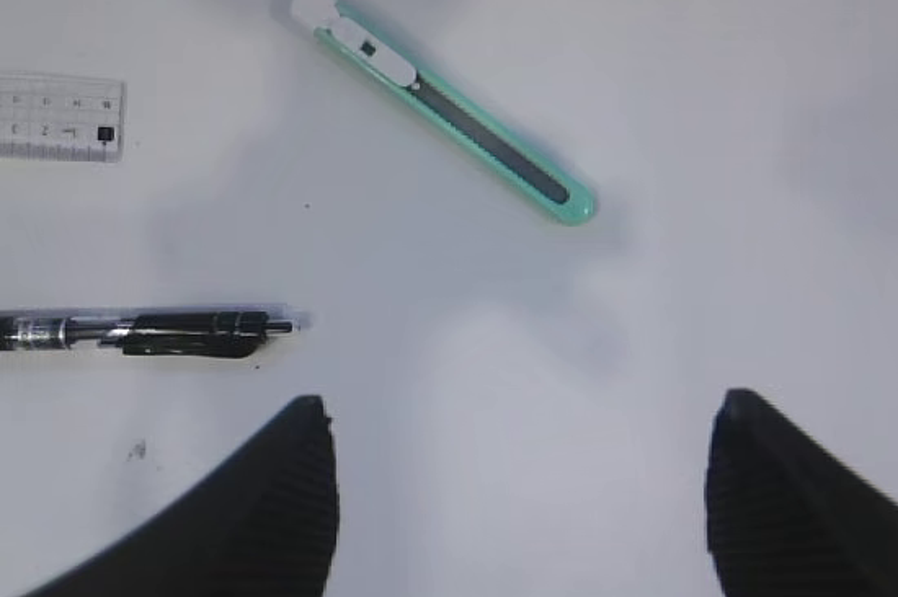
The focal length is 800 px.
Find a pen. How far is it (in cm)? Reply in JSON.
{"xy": [213, 335], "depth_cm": 27.4}
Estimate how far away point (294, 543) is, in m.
0.099
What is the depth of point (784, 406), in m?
0.289
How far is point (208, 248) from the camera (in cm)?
28.7
